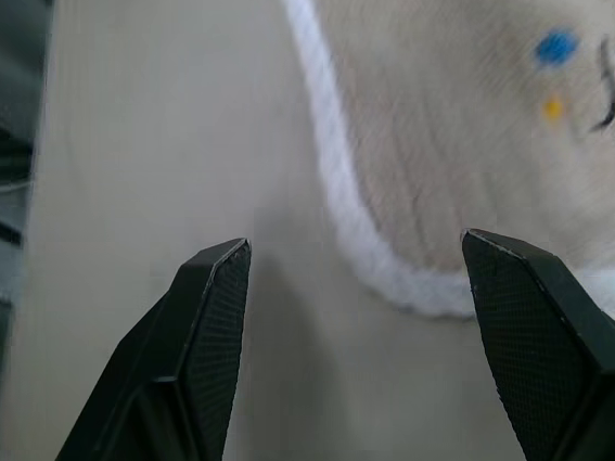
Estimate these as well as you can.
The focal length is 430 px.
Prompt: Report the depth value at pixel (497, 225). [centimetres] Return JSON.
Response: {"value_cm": 11.1}

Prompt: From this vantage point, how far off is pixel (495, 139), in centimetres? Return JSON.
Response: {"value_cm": 12.1}

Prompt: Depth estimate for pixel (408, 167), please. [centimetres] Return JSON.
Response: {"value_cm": 11.5}

